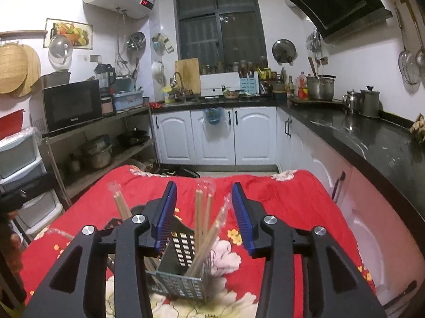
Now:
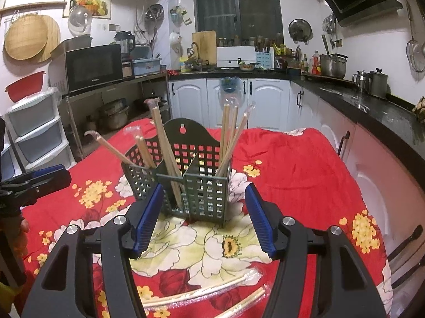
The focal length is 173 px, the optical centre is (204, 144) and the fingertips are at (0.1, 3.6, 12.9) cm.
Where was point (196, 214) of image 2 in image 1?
[176, 294]
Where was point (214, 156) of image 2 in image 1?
[190, 241]
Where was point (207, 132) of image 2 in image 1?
[178, 222]
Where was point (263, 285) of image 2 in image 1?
out of view
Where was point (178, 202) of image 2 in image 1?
[156, 282]
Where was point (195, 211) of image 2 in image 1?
[175, 292]
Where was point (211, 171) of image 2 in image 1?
[189, 256]
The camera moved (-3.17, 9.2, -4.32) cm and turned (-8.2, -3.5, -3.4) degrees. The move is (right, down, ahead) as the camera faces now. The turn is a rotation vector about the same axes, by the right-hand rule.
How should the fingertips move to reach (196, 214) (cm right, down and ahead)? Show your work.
Same point in image 1: (176, 294)
Lens distortion: too large to triangulate
Estimated depth ≈ 27.4 cm
Right of the camera ≈ -1.3 cm
Down from the camera ≈ 11.8 cm
Offset = (right, down, depth) - fingertips = (-1.3, 11.8, 27.4) - (0.1, 3.6, 12.9) = (-1.4, 8.2, 14.5) cm
Between the fingers? no
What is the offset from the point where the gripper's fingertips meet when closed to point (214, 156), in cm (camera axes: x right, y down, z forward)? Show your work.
Same point in image 1: (190, 241)
Lens distortion: too large to triangulate
Estimated depth ≈ 29.3 cm
Right of the camera = (x - centre x) · depth / focal length = (214 - 204) · 29.3 / 173 = 1.7 cm
Down from the camera = (y - centre y) · depth / focal length = (156 - 144) · 29.3 / 173 = 2.0 cm
Offset = (right, down, depth) - fingertips = (1.7, 2.0, 29.3) - (0.1, 3.6, 12.9) = (1.6, -1.6, 16.4) cm
Between the fingers? no
